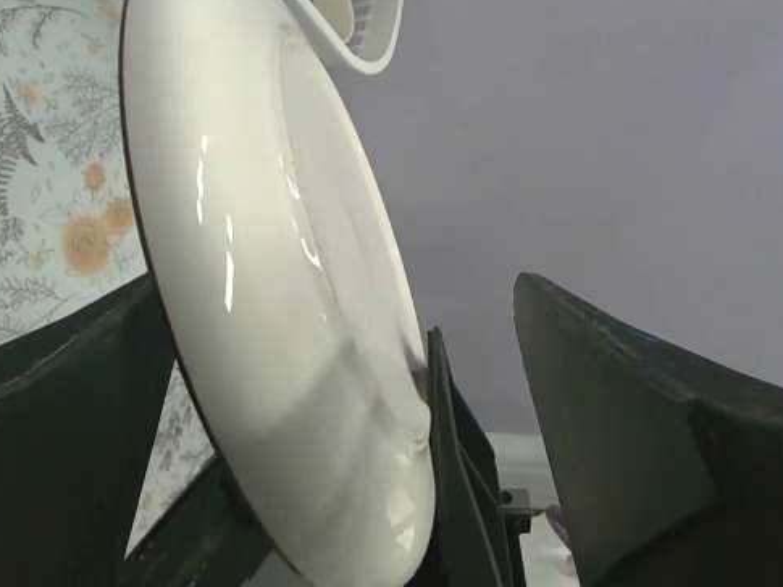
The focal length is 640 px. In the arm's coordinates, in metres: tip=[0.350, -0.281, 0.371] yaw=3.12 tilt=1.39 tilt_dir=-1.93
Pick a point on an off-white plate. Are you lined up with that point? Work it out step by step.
Off-white plate: pixel (262, 215)
Spot straight below the gripper: left of the picture
Gap right in the picture ≈ -0.039 m, ignoring height (the point only appears right of the landing spot because of the viewpoint)
Gap up in the picture ≈ 0.005 m
Picture right, in the arm's axes = (cos(yaw), sin(yaw)) = (cos(3.12), sin(3.12)) = (-1.000, 0.022)
Picture up, in the arm's axes = (-sin(yaw), cos(yaw)) = (-0.022, -1.000)
Move = gap right × picture right + gap up × picture up = -0.039 × (-1.000, 0.022) + 0.005 × (-0.022, -1.000) = (0.039, -0.006) m
Goal = tip + move = (0.350, -0.281) + (0.039, -0.006) = (0.389, -0.287) m
Length of the move = √(0.039² + (-0.006)²) = 0.039 m
Lined up (within 0.02 m)? 0.039 ≥ 0.02, so no
